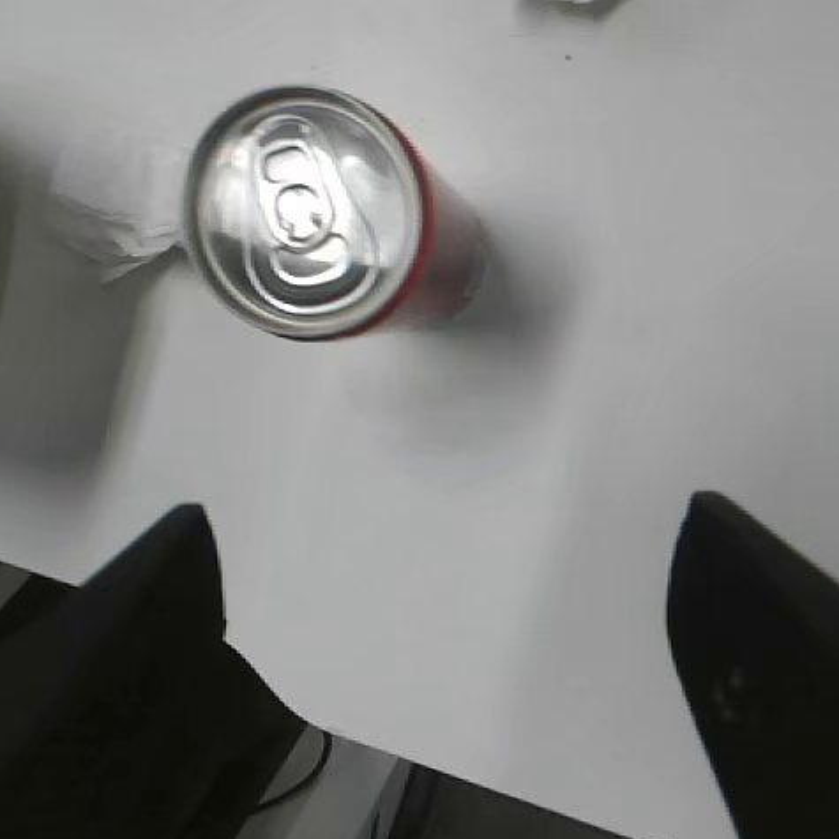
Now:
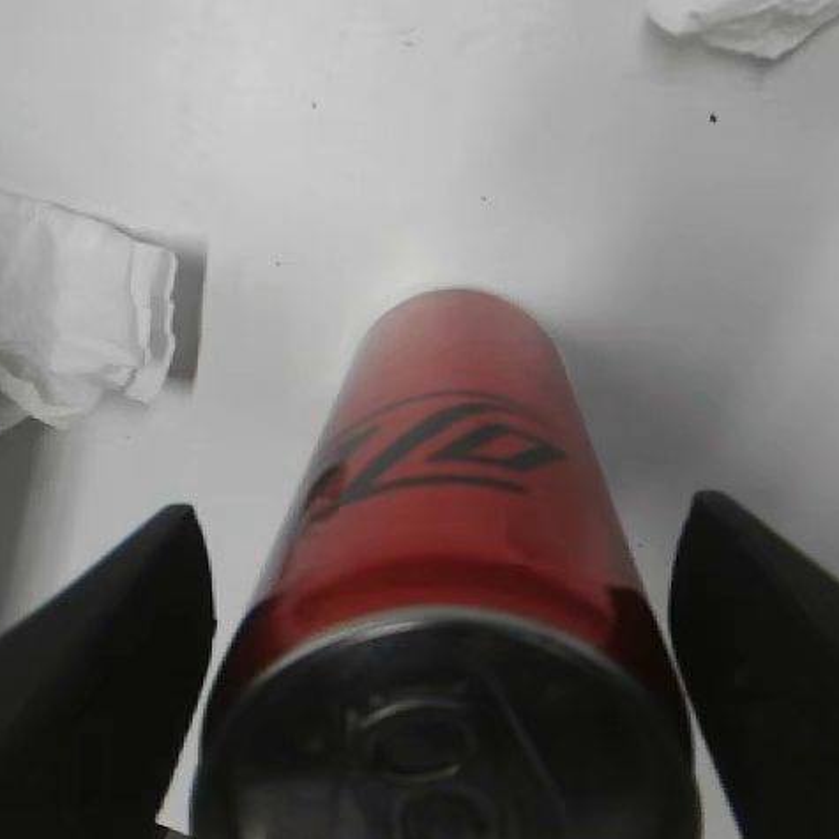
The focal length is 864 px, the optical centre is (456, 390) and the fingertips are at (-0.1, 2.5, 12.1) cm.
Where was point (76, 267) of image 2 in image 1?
[164, 174]
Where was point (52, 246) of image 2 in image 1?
[150, 165]
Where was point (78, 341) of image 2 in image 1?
[163, 213]
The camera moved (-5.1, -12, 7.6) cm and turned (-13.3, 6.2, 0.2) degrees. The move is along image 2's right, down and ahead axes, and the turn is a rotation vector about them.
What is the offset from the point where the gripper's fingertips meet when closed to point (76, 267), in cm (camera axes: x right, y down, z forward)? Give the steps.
Match in image 1: (164, 174)
Lens distortion: small
With the camera's turn undone = (164, 174) rotated by (13.3, -6.2, -0.2) degrees = (20, -72)
Shift in y = -72 - 267 = -339 px
Pixels from centre = -72 - 390 = -462 px
Depth = (focal length * move down - pixels from centre * move ahead) / shift = (864 * (-12) - (-462) * 7.6) / (-339) = (-10368 - (-3511.2)) / (-339) = -6856.8 / (-339) = 20.2 cm
Right of the camera = (x - centre x) * depth / focal length = (76 - 456) * 20.2 / 864 = -8.9 cm
Down from the camera = (y - centre y) * depth / focal length = (267 - 390) * 20.2 / 864 = -2.9 cm
Offset = (right, down, depth) - fingertips = (-8.9, -2.9, 20.2) - (-0.1, 2.5, 12.1) = (-8.8, -5.4, 8.1) cm
Between the fingers? no
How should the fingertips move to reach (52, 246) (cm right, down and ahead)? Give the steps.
Match in image 1: (150, 165)
Lens distortion: small
With the camera's turn undone = (150, 165) rotated by (13.3, -6.2, -0.2) degrees = (2, -84)
Shift in y = -84 - 246 = -330 px
Pixels from centre = -84 - 390 = -474 px
Depth = (focal length * move down - pixels from centre * move ahead) / shift = (864 * (-12) - (-474) * 7.6) / (-330) = (-10368 - (-3602.4)) / (-330) = -6765.6 / (-330) = 20.5 cm
Right of the camera = (x - centre x) * depth / focal length = (52 - 456) * 20.5 / 864 = -9.6 cm
Down from the camera = (y - centre y) * depth / focal length = (246 - 390) * 20.5 / 864 = -3.4 cm
Offset = (right, down, depth) - fingertips = (-9.6, -3.4, 20.5) - (-0.1, 2.5, 12.1) = (-9.5, -5.9, 8.4) cm
Between the fingers? no
